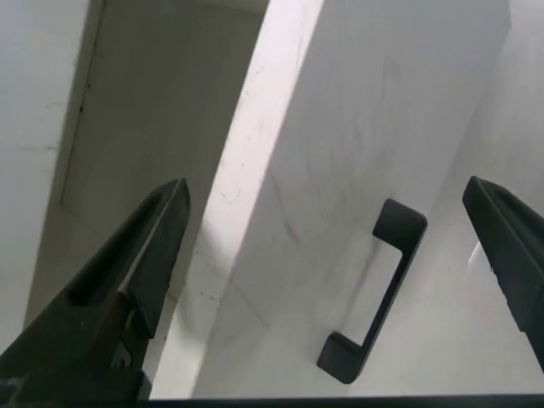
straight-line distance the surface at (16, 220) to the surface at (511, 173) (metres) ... 0.541
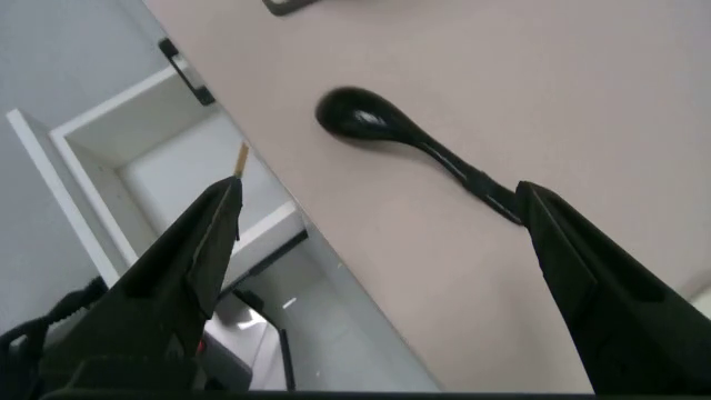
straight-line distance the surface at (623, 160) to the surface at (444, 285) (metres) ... 0.195
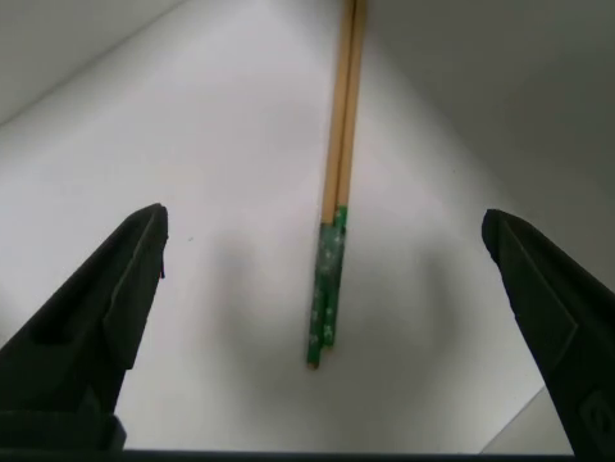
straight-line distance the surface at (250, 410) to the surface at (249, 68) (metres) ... 0.181
